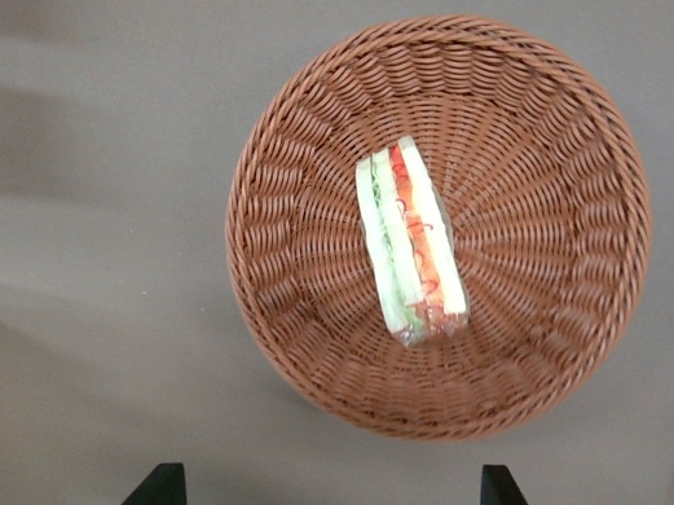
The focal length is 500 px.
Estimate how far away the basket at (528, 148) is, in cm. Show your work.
Actual span ≈ 29.1 cm
Opposite edges: (227, 227), (650, 227)
Apparent span = 650 − 227 = 423 px
Distance from the camera = focal length × actual span ÷ apparent span = 500 × 29.1 ÷ 423 = 34.4 cm
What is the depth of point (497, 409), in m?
0.374
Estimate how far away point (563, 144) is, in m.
0.356
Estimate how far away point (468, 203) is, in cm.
37.3
